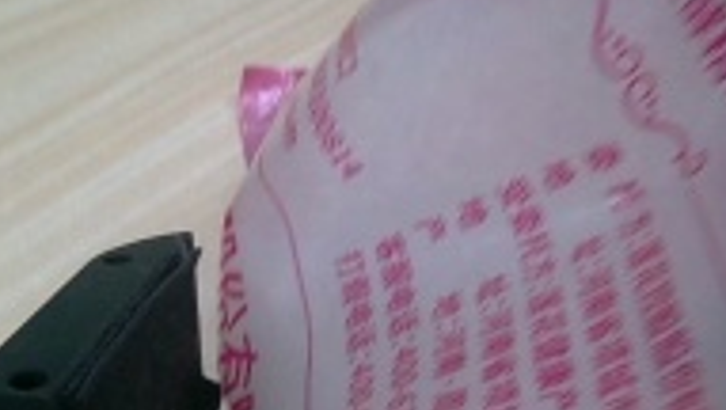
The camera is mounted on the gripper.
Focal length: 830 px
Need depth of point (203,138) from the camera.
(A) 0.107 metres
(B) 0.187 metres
(B) 0.187 metres
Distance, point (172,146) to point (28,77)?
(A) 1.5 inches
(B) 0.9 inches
(A) 1.5 inches
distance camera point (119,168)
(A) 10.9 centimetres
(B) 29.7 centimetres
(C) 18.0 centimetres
(C) 18.0 centimetres
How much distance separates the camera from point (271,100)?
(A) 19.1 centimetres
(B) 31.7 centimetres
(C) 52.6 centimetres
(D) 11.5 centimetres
(A) 19.1 centimetres
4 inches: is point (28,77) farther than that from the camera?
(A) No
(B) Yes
(B) Yes
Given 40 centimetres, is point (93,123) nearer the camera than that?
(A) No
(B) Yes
(B) Yes
